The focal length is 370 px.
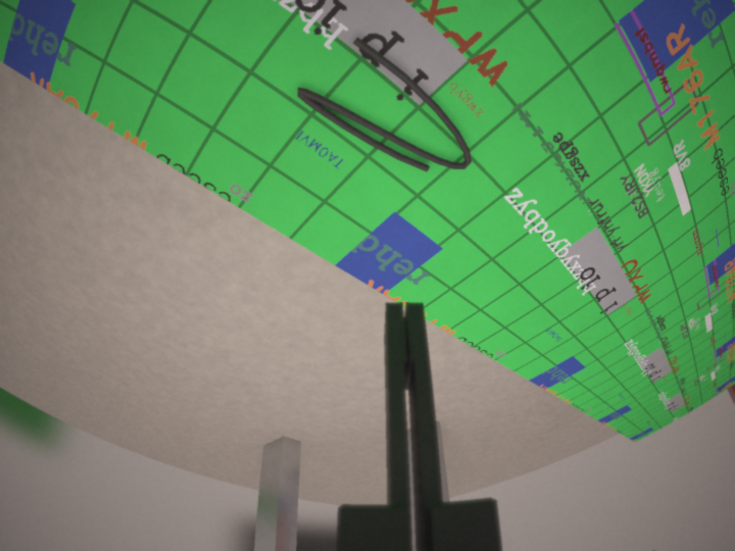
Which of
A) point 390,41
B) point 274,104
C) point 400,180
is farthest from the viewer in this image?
point 400,180

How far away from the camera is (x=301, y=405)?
88.87 inches

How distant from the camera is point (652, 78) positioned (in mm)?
216

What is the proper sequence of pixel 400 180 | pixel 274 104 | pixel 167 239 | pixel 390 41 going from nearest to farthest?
pixel 390 41
pixel 274 104
pixel 400 180
pixel 167 239

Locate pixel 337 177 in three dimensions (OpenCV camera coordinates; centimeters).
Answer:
(-2.4, -7.9, 29.1)

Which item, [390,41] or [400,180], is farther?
[400,180]

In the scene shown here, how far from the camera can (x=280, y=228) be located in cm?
32.4

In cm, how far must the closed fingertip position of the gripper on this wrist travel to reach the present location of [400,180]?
19.9

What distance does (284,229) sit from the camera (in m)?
0.325

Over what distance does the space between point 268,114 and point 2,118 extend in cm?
150.1

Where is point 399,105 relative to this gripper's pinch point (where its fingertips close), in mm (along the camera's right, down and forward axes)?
(12, -136, 132)

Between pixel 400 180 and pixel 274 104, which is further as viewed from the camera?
pixel 400 180

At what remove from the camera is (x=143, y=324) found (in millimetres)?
1669

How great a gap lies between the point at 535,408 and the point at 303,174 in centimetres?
276.5

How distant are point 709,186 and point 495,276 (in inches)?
11.10

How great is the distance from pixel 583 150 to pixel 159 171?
1.231 meters

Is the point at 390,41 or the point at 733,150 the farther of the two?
the point at 733,150

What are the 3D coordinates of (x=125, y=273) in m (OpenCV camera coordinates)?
(-1.072, -0.007, 1.416)

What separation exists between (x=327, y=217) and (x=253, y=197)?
0.215 feet

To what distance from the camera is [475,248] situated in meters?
0.347

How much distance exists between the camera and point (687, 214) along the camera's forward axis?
0.313m

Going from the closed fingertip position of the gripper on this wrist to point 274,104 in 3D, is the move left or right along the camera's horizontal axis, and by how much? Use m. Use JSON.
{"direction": "left", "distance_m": 0.078}

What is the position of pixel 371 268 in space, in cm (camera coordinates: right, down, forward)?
(0.3, -0.6, 36.2)

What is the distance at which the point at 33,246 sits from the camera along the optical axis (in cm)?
127.0

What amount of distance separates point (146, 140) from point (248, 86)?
0.101m

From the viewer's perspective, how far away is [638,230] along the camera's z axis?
330 mm
